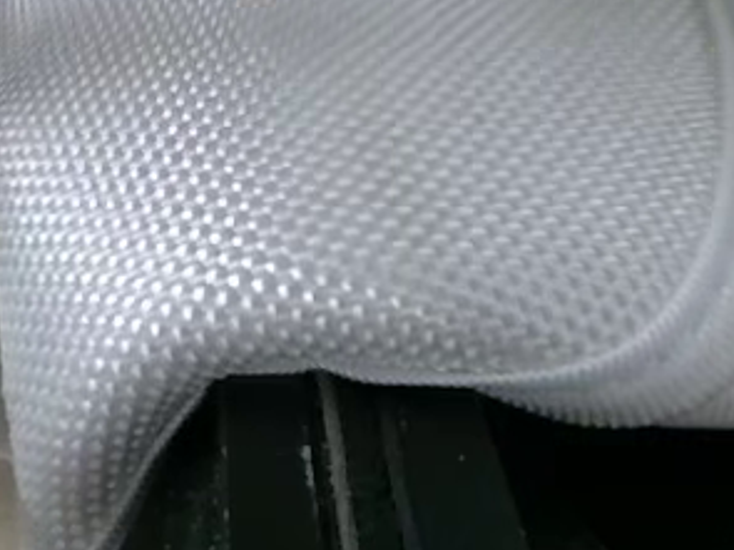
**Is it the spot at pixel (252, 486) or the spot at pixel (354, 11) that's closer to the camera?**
spot at pixel (252, 486)

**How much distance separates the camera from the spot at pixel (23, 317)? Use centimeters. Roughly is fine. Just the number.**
7

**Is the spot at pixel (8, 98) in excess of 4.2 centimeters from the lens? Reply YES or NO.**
YES

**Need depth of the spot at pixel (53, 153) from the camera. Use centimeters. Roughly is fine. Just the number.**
8

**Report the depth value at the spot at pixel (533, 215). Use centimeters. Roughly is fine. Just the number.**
7

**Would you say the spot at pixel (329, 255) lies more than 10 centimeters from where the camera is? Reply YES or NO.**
NO

